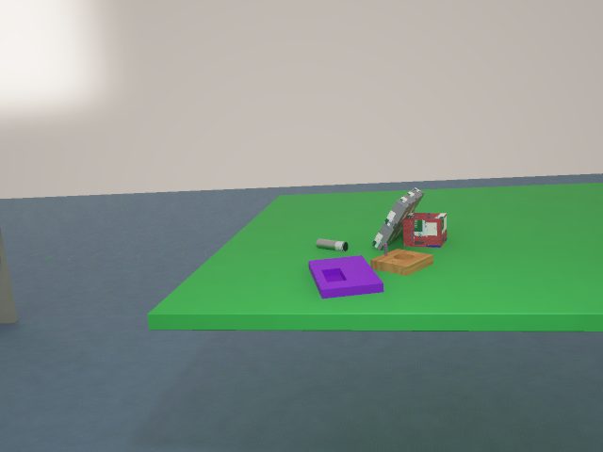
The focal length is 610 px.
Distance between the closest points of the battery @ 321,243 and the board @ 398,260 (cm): 11.4
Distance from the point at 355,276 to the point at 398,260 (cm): 11.1
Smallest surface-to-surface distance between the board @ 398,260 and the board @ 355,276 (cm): 0.8
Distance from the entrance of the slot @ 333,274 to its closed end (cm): 1.3
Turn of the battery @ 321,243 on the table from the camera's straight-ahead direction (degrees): 50
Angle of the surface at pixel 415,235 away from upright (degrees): 0
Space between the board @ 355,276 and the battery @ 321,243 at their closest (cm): 8.4
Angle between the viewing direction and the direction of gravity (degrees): 77
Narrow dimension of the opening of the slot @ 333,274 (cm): 3.5
